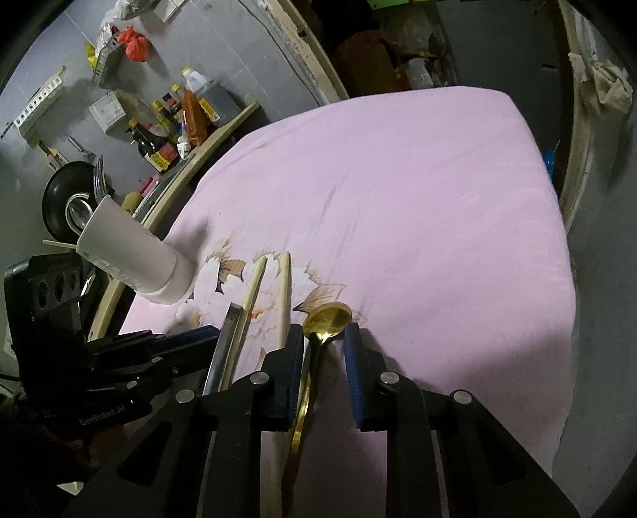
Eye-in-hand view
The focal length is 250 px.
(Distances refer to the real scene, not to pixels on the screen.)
How far from the point at (401, 289) is the point at (258, 358)? 9.4 centimetres
Of the point at (258, 286) and the point at (401, 289), which has the smaller depth? the point at (401, 289)
Please report the distance between the lens and the point at (143, 179). 79.1 centimetres
